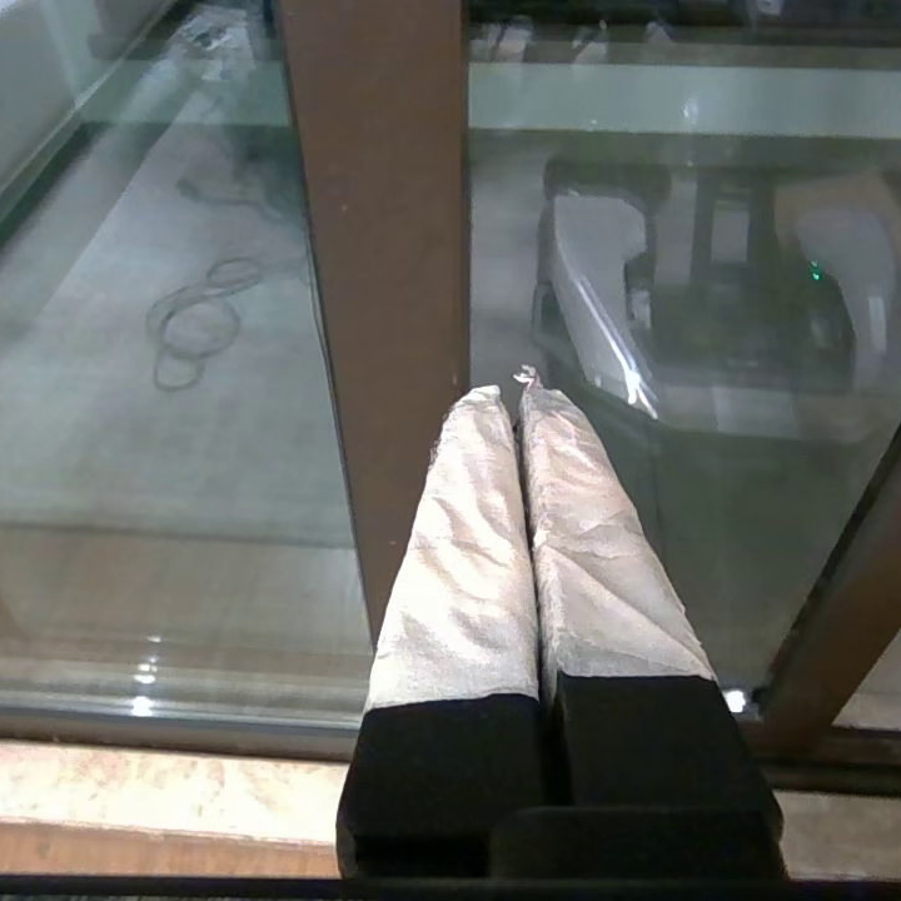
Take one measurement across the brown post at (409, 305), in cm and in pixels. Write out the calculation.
True size ~ 8.8 cm
Opposite edges: (321, 319), (468, 297)
Size in the image = sqrt((468 - 321)**2 + (319 - 297)**2) = 149 px
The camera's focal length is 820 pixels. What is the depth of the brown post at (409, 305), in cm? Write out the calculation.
Depth = focal length * true size / size in the image = 820 * 8.8 / 149 = 48.4 cm
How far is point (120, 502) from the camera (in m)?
0.711
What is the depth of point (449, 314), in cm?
47.2
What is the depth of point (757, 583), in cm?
80.7
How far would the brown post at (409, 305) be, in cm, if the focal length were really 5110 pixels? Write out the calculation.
Depth = focal length * true size / size in the image = 5110 * 8.8 / 149 = 301.8 cm
